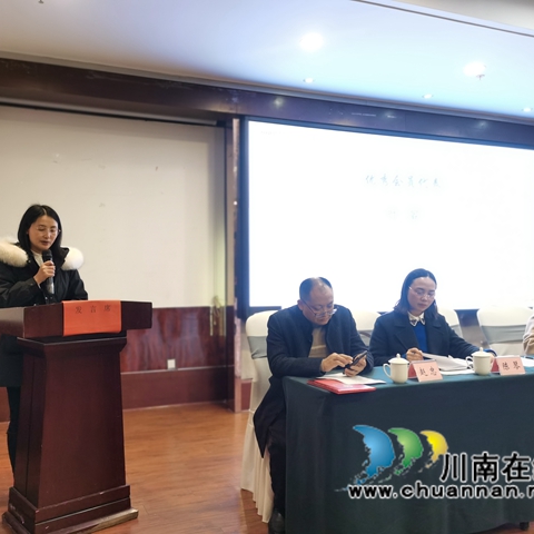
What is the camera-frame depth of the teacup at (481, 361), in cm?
274.0
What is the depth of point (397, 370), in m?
2.466
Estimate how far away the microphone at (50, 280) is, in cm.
316.0
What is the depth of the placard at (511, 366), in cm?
280.1
